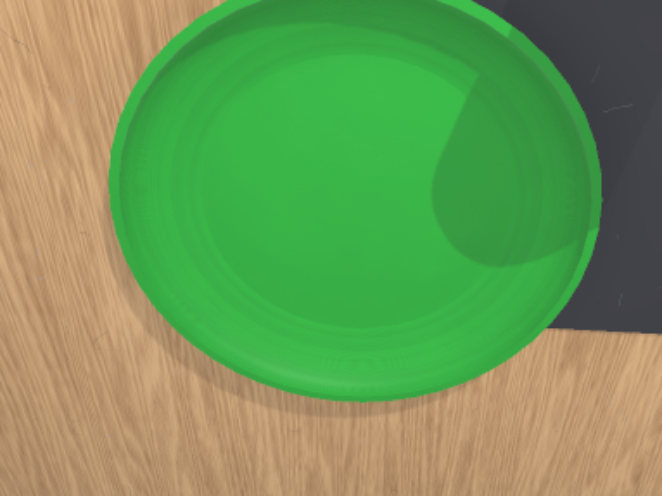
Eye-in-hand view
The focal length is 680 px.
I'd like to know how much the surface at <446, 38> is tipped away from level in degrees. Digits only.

24

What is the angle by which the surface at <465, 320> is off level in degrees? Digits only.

21

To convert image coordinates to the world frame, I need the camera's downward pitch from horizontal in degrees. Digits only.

57

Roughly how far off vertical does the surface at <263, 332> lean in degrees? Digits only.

67

